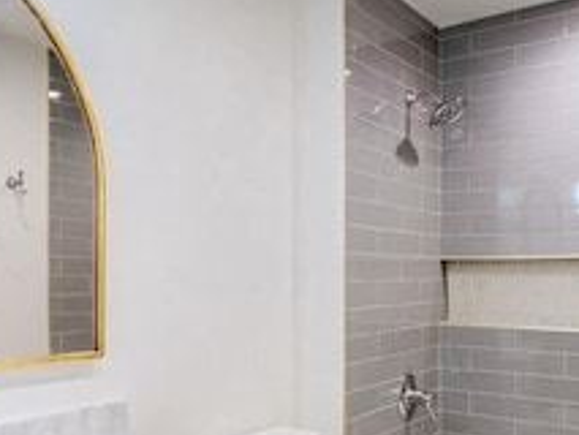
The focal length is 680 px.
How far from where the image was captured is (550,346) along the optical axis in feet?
9.60

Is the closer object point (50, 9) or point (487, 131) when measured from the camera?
point (50, 9)

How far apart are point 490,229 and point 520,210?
0.50ft

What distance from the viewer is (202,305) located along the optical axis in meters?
2.11

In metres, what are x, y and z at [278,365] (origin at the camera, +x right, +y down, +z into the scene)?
(-0.04, 0.55, 2.44)

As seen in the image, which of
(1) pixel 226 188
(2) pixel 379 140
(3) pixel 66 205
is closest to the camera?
(3) pixel 66 205

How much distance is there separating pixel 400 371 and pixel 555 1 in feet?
5.64

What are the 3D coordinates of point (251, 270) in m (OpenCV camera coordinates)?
(-0.14, 0.19, 2.33)

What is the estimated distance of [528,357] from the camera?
2.97 metres

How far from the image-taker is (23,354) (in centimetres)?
158

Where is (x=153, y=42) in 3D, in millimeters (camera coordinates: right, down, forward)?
(-399, -499, 2003)

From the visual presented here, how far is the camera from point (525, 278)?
3.03 metres

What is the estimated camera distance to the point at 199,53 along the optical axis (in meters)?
2.17

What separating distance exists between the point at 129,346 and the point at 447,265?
6.00 feet

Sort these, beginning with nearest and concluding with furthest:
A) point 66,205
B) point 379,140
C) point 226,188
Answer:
point 66,205, point 226,188, point 379,140

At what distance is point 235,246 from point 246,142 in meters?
0.36

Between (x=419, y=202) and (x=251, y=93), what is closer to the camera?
(x=251, y=93)

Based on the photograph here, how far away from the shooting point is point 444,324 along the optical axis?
3170 mm

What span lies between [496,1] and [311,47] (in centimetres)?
94

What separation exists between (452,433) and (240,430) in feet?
4.30

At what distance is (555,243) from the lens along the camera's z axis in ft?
9.67

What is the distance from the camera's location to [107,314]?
1.79m

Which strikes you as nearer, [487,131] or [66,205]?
[66,205]
